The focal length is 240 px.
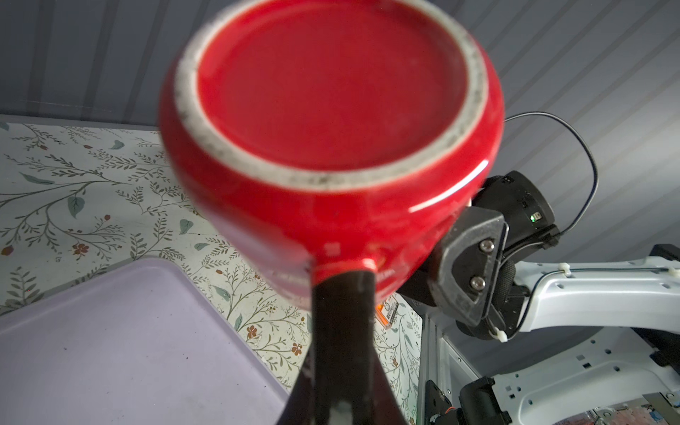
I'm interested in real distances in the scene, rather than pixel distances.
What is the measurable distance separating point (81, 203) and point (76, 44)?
207 millimetres

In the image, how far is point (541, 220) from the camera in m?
0.21

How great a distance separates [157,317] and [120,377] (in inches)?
2.31

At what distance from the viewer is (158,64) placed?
410 mm

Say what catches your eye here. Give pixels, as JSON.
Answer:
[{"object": "handle", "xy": [345, 266]}]

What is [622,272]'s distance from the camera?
0.25 meters

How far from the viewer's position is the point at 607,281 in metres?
0.24

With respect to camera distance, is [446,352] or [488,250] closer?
[488,250]

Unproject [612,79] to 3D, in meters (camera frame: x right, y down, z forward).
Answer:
(0.532, -0.244, 0.466)

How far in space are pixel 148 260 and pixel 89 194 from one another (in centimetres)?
11.8

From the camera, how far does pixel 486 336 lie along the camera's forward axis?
244mm

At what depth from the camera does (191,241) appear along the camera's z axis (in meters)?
0.36

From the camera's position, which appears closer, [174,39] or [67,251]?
[67,251]

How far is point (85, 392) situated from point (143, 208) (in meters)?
0.21

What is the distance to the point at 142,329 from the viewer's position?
0.839 ft

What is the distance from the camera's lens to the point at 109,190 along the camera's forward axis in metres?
0.33

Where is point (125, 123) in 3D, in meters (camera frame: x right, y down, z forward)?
(-0.400, -0.156, 0.443)
